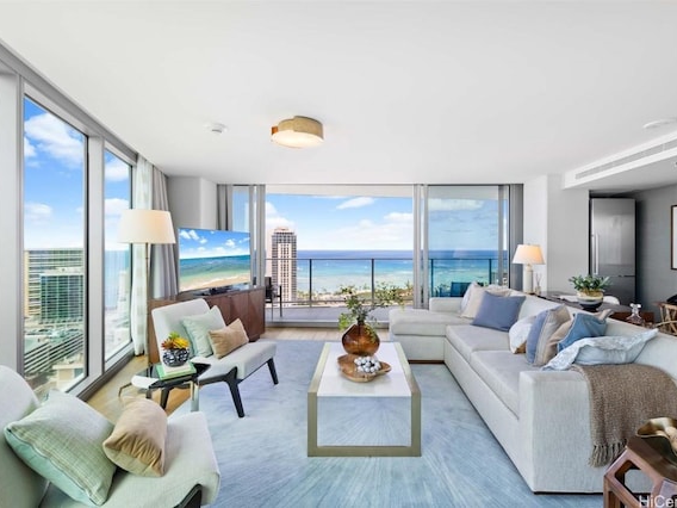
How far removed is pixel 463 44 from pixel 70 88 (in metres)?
2.55

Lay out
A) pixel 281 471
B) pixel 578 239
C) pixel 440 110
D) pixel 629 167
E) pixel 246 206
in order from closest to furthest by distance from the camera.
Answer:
pixel 281 471
pixel 440 110
pixel 629 167
pixel 578 239
pixel 246 206

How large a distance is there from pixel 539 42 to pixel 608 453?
6.93ft

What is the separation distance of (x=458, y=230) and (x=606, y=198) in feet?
6.92

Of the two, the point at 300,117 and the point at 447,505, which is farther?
the point at 300,117

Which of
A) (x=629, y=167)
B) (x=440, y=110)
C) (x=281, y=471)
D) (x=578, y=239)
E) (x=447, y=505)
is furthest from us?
(x=578, y=239)

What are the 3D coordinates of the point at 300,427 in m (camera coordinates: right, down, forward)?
(-0.26, 1.23, 2.54)

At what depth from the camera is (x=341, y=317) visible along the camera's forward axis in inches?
116

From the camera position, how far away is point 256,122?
300cm

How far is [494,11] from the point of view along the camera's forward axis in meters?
1.58

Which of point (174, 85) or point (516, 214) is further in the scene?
point (516, 214)

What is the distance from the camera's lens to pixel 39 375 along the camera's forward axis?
2746mm

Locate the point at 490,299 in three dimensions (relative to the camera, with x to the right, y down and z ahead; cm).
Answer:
(168, 50, 383)

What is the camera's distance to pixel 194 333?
300cm

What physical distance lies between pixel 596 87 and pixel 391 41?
146cm

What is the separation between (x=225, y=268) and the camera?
5103 millimetres

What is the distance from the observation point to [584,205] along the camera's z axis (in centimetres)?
478

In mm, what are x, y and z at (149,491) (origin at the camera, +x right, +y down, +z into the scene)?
(-684, 864, 1327)

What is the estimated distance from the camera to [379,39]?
1.81m

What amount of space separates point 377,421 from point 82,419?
1869 mm

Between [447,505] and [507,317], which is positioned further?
[507,317]

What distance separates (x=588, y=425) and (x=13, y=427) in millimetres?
2405

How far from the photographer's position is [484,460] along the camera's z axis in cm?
209
